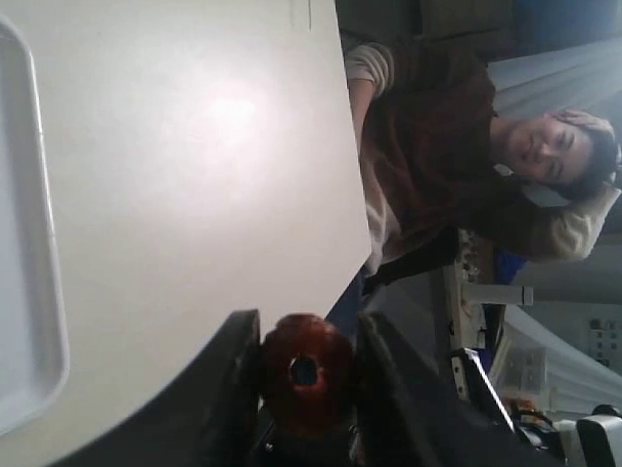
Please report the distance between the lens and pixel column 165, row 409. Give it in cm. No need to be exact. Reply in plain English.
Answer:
The camera is separated from pixel column 165, row 409 by 8 cm.
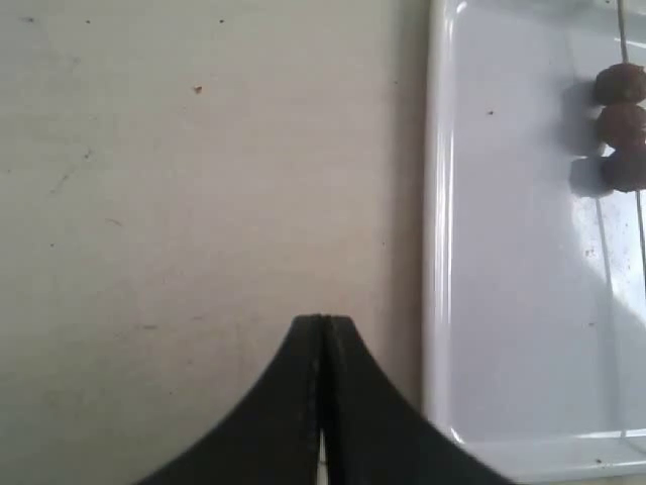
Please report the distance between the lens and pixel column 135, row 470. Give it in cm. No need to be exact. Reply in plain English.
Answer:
The camera is separated from pixel column 135, row 470 by 20 cm.
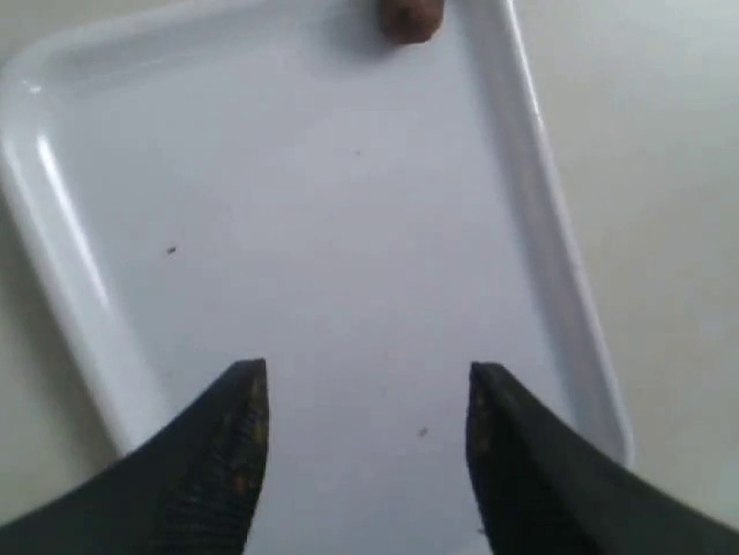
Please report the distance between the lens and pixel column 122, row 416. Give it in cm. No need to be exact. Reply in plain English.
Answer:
The camera is separated from pixel column 122, row 416 by 20 cm.
